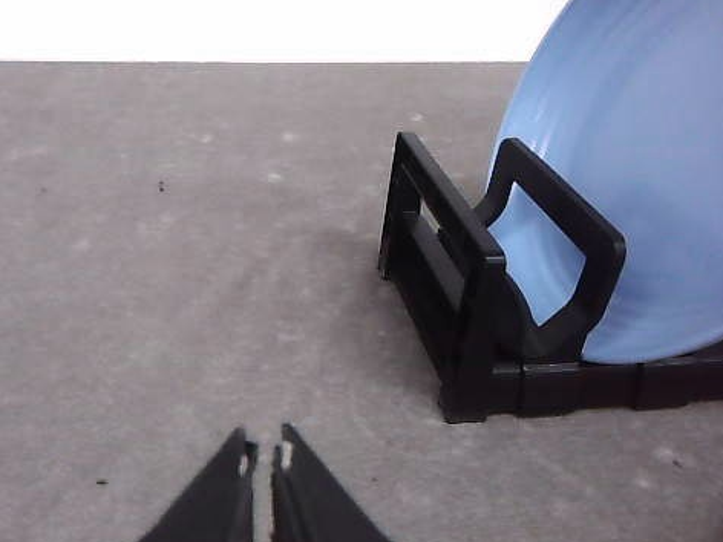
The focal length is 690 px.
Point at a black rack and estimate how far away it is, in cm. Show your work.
Position in the image: (504, 365)
Endpoints: (546, 165), (563, 412)
Apparent size = √((563 − 546)² + (412 − 165)²) = 248 px
Real size ≈ 10.6 cm
Distance = focal length × real size ÷ apparent size = 690 × 10.6 ÷ 248 = 29.5 cm
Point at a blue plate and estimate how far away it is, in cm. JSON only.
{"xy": [622, 101], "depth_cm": 33.5}
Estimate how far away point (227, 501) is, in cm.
9.6
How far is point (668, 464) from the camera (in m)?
0.269
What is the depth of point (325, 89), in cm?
63.1
